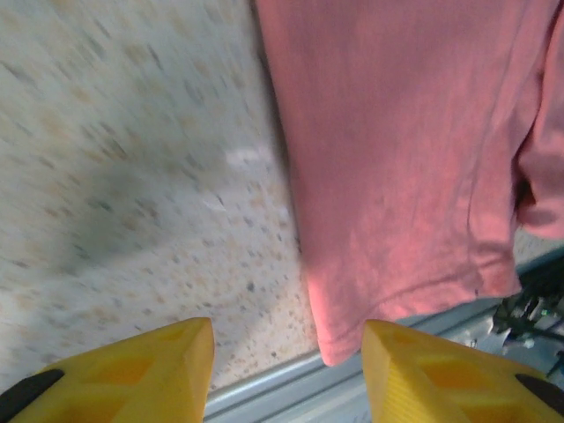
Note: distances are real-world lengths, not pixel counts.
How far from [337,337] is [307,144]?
0.359ft

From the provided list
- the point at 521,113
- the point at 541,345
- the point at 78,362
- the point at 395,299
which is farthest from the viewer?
the point at 541,345

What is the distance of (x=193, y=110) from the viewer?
0.10m

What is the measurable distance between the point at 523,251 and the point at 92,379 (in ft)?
1.02

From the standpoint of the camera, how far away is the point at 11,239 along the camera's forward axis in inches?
3.51

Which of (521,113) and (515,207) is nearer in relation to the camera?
(521,113)

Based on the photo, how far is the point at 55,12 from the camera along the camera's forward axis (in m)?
0.07

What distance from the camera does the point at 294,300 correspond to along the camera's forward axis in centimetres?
16.1

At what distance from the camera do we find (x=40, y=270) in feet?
0.32

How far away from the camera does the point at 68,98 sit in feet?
0.26

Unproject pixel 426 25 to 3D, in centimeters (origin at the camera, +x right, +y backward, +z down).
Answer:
(5.0, -11.7, -6.4)

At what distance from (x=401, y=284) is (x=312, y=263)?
75mm

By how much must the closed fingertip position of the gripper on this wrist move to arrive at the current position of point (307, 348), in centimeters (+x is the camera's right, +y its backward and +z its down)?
(1.3, -9.5, 4.1)

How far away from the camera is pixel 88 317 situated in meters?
0.11

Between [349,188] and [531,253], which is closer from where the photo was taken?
[349,188]

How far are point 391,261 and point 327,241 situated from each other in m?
0.05

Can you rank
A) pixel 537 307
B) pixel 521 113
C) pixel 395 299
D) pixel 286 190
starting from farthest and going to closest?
pixel 537 307 → pixel 395 299 → pixel 521 113 → pixel 286 190

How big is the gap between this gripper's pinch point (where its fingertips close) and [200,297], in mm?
50

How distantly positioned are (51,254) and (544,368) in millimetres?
796

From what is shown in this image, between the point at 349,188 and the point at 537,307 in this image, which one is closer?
the point at 349,188

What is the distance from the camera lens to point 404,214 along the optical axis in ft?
0.54

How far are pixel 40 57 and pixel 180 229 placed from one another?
0.191 ft

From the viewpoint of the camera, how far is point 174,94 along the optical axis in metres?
0.09

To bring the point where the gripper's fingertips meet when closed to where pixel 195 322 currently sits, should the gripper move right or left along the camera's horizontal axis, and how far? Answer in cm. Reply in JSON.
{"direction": "left", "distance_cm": 2.3}

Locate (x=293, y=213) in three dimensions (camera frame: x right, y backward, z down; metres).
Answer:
(0.005, -0.133, 0.001)

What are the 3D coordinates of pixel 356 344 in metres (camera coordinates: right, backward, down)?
(0.041, -0.190, 0.074)

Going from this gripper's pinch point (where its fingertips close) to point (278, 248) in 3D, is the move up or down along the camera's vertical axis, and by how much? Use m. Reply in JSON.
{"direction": "up", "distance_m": 0.019}
